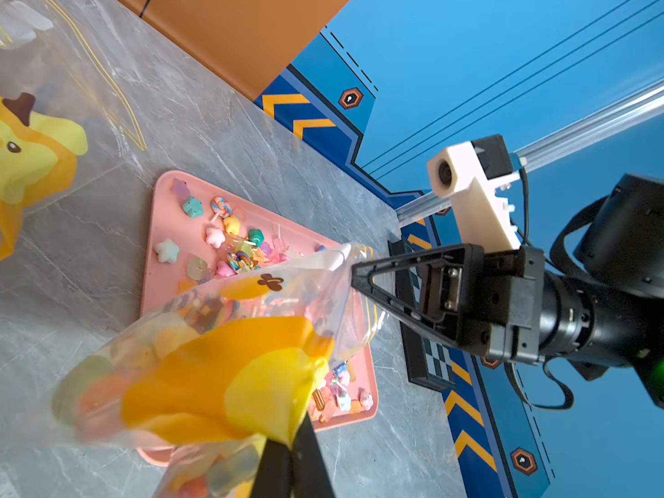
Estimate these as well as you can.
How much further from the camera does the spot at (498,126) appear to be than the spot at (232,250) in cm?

37.7cm

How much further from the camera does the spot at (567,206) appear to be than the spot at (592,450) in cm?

11.2cm

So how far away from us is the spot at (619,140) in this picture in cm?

73.5cm

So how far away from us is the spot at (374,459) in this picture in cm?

46.3cm

